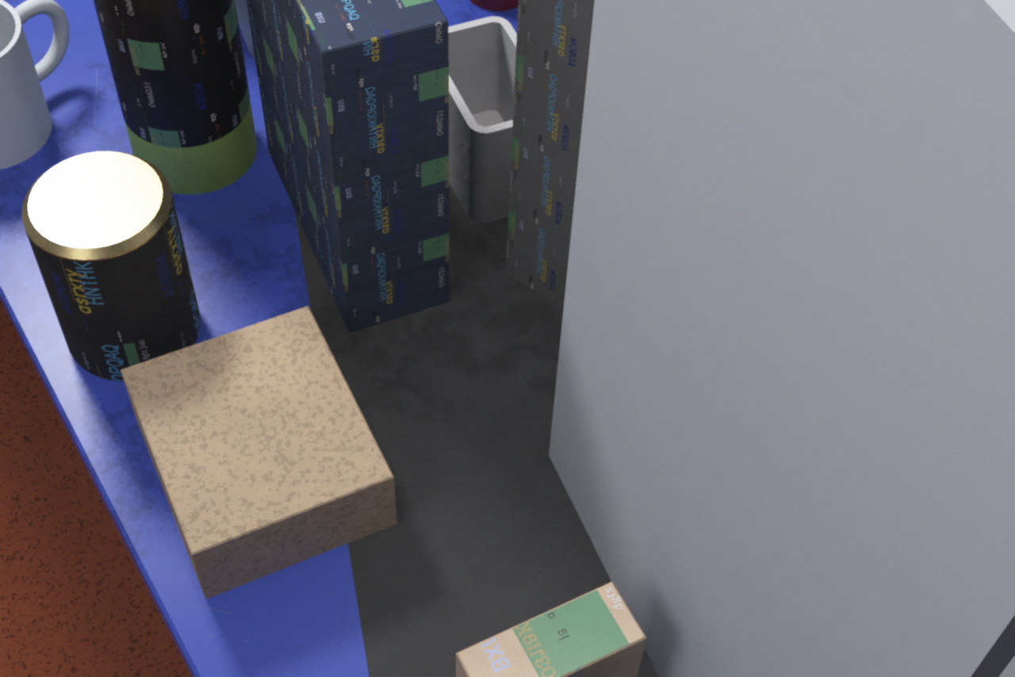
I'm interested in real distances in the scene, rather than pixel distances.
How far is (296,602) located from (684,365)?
267 millimetres

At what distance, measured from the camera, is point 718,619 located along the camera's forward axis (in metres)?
0.568

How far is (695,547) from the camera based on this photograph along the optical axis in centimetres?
56.9

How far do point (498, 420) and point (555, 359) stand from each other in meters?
0.053

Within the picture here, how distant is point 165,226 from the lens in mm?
700

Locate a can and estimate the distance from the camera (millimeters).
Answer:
(112, 260), 685 millimeters

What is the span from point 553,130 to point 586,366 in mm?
137

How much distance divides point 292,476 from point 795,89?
1.218ft

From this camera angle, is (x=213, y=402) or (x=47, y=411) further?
(x=47, y=411)

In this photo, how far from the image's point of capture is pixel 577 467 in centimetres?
70.0

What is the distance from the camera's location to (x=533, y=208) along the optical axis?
2.501 feet

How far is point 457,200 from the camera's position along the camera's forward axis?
856mm

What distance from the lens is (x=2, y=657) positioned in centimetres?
143.0

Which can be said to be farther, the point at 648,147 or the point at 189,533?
the point at 189,533

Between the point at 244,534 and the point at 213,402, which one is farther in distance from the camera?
the point at 213,402

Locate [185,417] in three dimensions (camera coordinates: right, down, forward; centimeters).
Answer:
(-16.1, 3.9, 69.7)

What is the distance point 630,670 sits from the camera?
0.611 meters

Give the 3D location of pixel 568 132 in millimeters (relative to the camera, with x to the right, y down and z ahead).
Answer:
(30, -103, 701)
